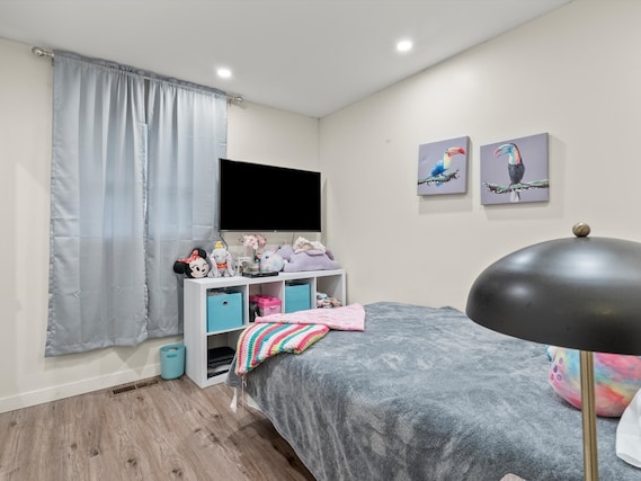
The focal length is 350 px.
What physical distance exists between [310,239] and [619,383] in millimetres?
3023

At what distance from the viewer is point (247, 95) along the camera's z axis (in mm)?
3267

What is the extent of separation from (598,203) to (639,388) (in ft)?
4.20

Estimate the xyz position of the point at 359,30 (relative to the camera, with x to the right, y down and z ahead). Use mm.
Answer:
(258, -1364, 2270)

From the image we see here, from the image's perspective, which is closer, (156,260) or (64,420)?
(64,420)

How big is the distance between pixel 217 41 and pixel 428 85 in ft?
5.29

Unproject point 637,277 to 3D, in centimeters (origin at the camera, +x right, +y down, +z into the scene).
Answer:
(34, 4, 37)

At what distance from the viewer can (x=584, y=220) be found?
199cm

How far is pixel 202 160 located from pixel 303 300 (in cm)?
155

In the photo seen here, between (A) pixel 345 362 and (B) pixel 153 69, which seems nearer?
(A) pixel 345 362

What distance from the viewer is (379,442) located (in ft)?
3.88

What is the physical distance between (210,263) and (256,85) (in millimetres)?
1599

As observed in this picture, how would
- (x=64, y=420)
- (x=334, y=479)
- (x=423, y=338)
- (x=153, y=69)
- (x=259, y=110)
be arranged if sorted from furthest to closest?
1. (x=259, y=110)
2. (x=153, y=69)
3. (x=64, y=420)
4. (x=423, y=338)
5. (x=334, y=479)

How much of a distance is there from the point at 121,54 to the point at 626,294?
10.3 ft

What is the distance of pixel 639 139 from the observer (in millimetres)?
1763

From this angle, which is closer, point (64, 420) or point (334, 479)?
point (334, 479)

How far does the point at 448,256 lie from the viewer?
263 cm

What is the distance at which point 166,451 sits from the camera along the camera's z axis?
1891 millimetres

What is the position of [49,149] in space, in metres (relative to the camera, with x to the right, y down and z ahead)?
(-1.92, -0.65, 2.50)

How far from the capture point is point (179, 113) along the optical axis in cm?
294

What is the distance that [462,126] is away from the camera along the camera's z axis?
255cm

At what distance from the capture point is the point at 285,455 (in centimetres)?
184

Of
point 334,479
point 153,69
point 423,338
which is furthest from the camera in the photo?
point 153,69
